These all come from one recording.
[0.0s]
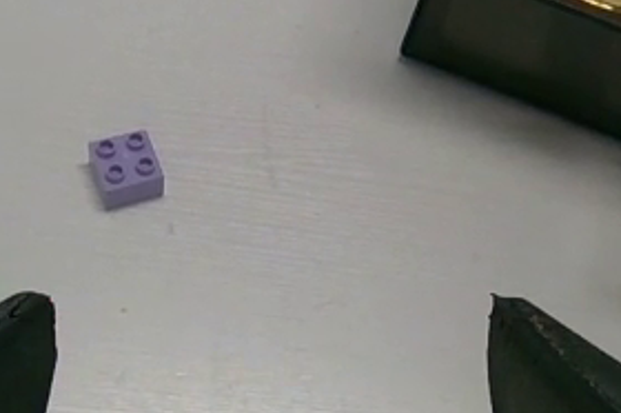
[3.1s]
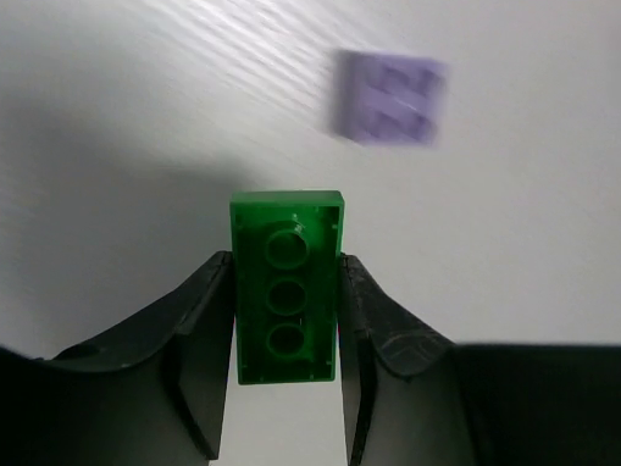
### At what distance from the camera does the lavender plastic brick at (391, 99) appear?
The estimated depth of the lavender plastic brick at (391, 99) from the camera is 18.1 centimetres.

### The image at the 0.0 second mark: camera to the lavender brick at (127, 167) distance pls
The lavender brick at (127, 167) appears at a camera distance of 45.1 centimetres.

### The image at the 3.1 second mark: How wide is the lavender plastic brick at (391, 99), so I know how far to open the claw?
The real-world width of the lavender plastic brick at (391, 99) is close to 3.4 centimetres.

